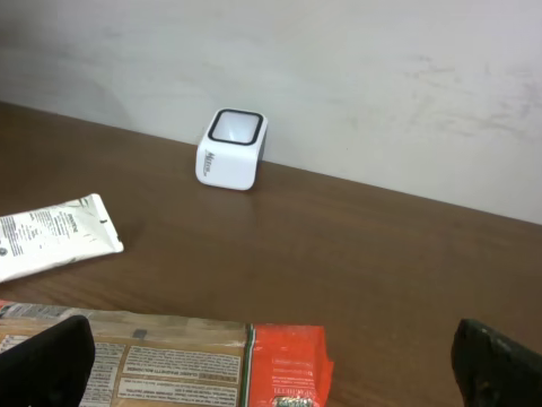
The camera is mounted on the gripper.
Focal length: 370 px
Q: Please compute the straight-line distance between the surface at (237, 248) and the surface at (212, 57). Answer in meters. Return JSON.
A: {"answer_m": 0.362}
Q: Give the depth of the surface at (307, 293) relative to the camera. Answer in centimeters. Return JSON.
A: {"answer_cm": 37.1}
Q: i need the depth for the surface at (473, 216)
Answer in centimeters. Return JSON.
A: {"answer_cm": 56.1}
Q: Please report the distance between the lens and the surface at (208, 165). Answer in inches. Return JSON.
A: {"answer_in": 21.3}
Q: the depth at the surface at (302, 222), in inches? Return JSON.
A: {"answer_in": 19.4}
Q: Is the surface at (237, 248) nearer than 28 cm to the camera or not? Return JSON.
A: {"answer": false}
